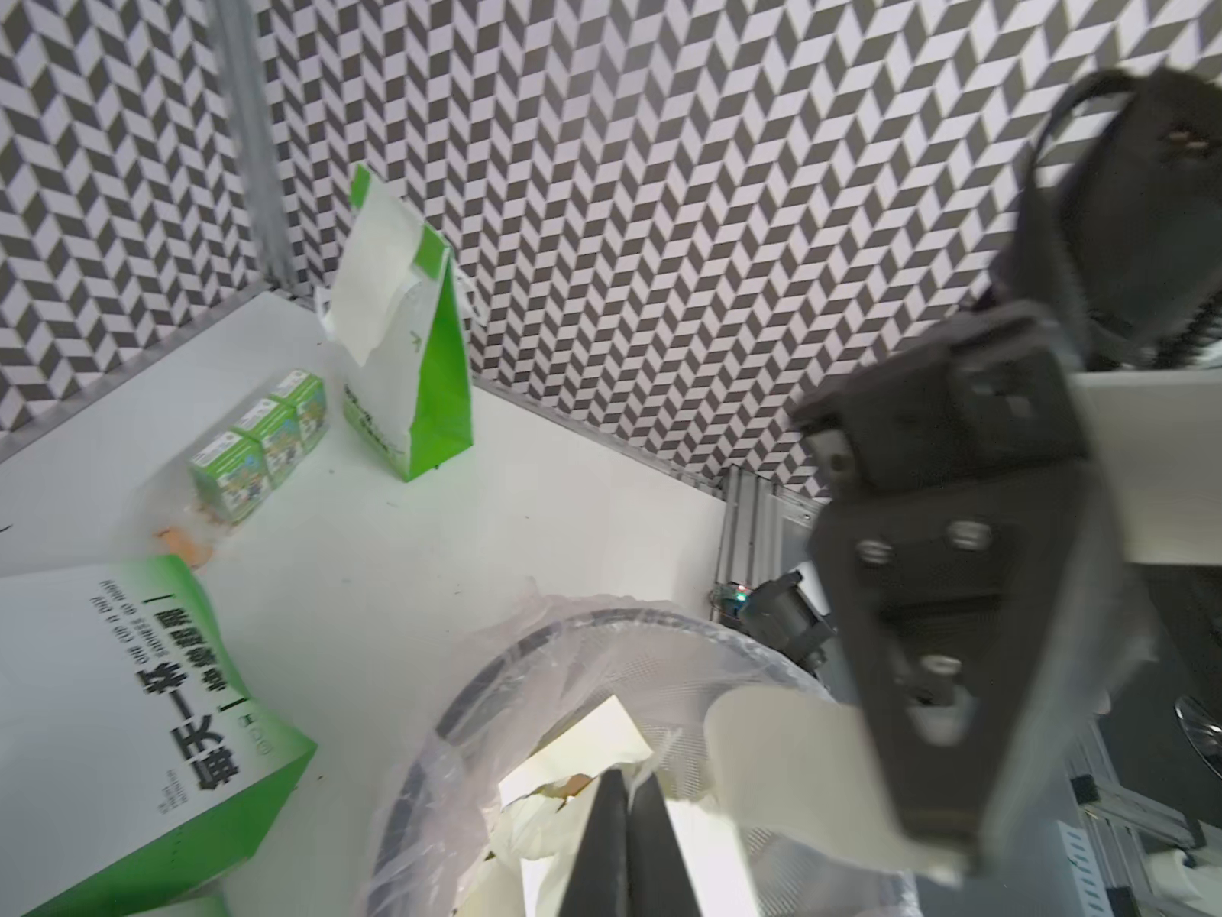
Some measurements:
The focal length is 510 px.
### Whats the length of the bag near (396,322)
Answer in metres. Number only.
0.266

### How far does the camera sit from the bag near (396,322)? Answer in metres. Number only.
0.460

